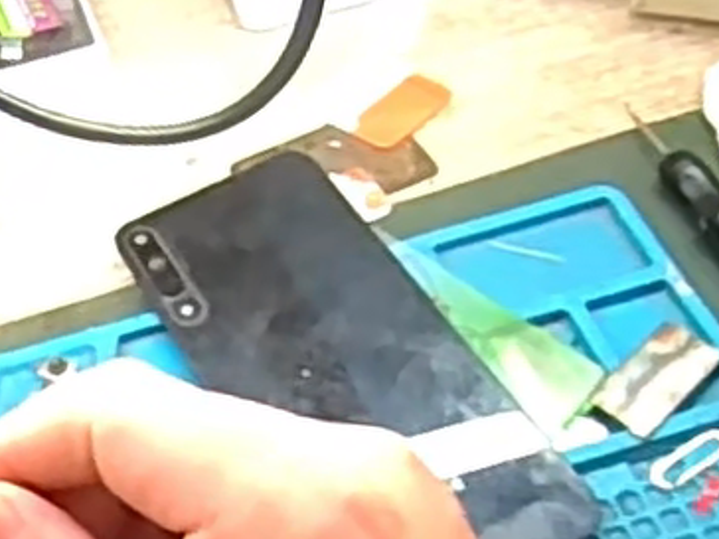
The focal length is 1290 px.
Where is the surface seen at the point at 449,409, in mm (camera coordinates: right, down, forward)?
(24, 39, 368)

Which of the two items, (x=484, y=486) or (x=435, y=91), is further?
(x=435, y=91)

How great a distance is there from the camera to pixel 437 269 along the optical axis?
1.322ft

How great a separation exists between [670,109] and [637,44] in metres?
0.03

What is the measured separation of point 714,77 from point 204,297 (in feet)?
0.63

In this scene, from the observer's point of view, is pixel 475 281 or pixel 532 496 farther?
pixel 475 281

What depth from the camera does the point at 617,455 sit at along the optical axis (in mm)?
367

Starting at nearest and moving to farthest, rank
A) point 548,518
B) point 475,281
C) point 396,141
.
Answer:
point 548,518 < point 475,281 < point 396,141

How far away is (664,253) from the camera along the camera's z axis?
41.3 cm

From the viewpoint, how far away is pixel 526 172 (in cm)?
43.6

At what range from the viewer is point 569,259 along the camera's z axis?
0.41 m

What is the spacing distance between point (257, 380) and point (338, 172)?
0.09 metres

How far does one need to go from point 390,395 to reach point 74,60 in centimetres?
18.7

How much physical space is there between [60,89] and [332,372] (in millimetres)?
159

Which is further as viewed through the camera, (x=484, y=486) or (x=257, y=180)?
(x=257, y=180)

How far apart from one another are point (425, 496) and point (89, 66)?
289 mm

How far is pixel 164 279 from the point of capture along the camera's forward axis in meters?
0.40

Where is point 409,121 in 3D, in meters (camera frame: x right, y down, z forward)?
(0.017, -0.052, 0.455)

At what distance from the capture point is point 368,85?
18.16 inches

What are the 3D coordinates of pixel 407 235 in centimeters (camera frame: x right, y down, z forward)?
(1.5, -1.1, 41.2)

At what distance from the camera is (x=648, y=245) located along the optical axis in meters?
0.41

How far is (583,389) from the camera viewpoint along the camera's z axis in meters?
0.38

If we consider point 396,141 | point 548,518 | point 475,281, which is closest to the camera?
point 548,518
